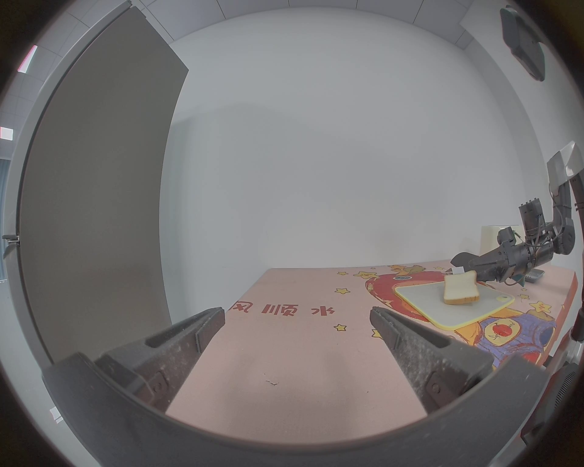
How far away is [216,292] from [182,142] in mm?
766

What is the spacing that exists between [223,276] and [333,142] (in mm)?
730

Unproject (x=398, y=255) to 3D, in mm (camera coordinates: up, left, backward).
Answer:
(-90, -436, -580)

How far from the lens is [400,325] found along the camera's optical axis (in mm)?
62

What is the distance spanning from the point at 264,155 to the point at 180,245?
1.849 feet

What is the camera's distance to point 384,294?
12.64 inches

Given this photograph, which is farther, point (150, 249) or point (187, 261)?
point (187, 261)

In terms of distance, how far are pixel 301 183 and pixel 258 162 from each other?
0.20 m

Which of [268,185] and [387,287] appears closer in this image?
[387,287]

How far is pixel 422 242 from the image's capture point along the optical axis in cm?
57.0

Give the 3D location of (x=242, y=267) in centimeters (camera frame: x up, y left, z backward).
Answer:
(-13.8, 20.8, -62.9)

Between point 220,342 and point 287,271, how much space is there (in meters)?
0.40

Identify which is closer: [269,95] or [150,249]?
[150,249]

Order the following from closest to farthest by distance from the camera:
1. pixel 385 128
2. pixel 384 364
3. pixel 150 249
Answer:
pixel 384 364 → pixel 150 249 → pixel 385 128

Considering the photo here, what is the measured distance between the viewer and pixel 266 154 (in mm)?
611

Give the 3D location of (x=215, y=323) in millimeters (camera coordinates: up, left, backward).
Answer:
(-56, 48, -86)

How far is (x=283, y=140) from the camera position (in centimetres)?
60.4

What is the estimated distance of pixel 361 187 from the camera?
58.7 cm

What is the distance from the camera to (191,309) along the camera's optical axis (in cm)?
65.6

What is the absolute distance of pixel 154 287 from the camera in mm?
412

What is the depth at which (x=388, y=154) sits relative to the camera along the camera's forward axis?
1.880 ft

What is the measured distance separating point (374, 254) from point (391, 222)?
0.15 metres

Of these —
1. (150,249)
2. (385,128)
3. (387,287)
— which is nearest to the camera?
(387,287)
